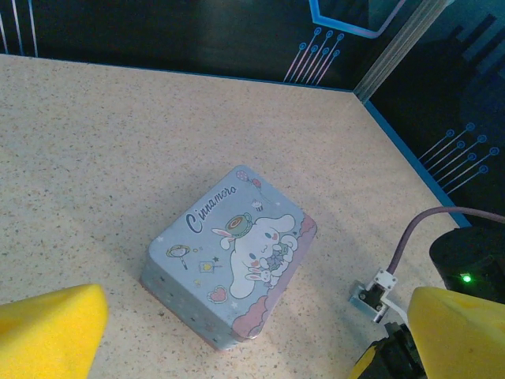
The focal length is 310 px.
**78 millimeters forward along the gripper axis — would that still leave it short of the tin box at (x=237, y=260)?**
Yes

**Does the tin box at (x=237, y=260) lie left or right of the jaws?**
Left

